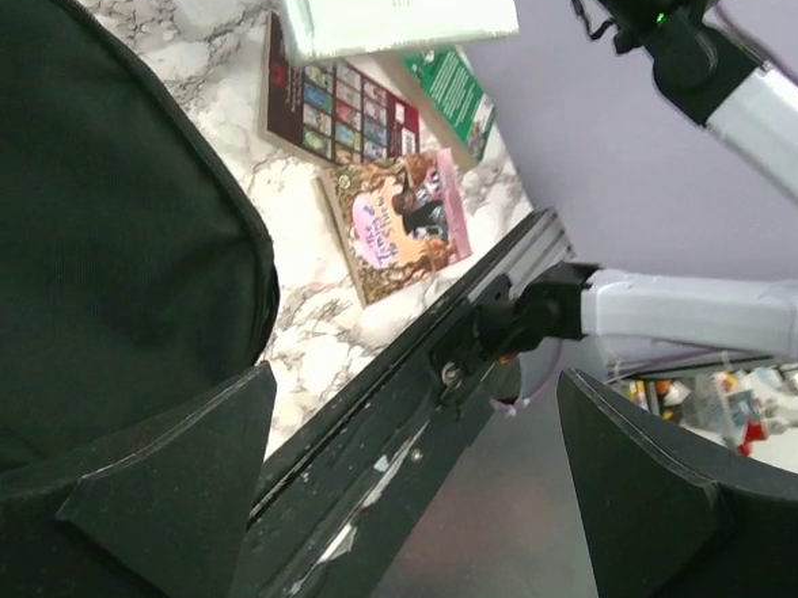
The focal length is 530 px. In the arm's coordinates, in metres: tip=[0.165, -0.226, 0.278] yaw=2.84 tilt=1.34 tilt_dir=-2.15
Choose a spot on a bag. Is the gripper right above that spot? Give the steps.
Bag: at (109, 252)
Going straight down, the gripper lands at: (86, 442)
Offset right in the picture: about -0.029 m (as if seen from straight overhead; perspective puts the point's pixel right of the landing spot)
Offset up in the picture: about 0.093 m
Picture right, in the arm's axes = (cos(yaw), sin(yaw)) = (cos(2.84), sin(2.84)) = (-0.955, 0.297)
Picture up, in the arm's axes = (-sin(yaw), cos(yaw)) = (-0.297, -0.955)
Move = offset right * picture right + offset up * picture up = -0.029 * (-0.955, 0.297) + 0.093 * (-0.297, -0.955) = (0.000, -0.097) m
Goal = tip + move = (0.165, -0.226) + (0.000, -0.097) = (0.165, -0.323) m
Distance to move = sqrt(0.000^2 + (-0.097)^2) = 0.097 m
Lined up (within 0.02 m)? 0.097 >= 0.02, so no
